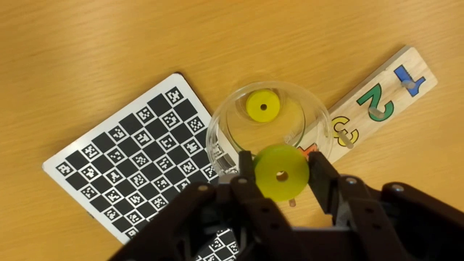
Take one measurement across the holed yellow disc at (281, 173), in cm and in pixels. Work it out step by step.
Physical size ≈ 3.6 cm
Edges: (278, 144), (285, 200)
Size in pixels = √((285 - 278)² + (200 - 144)²) = 56 px
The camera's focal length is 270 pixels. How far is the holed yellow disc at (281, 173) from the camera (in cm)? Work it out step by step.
Depth = focal length × physical size / size in pixels = 270 × 3.6 / 56 = 17.4 cm
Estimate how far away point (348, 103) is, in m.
0.29
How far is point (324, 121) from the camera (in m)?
0.30
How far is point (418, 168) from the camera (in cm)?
33.4
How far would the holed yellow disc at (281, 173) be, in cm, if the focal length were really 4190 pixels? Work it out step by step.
Depth = focal length × physical size / size in pixels = 4190 × 3.6 / 56 = 269.4 cm
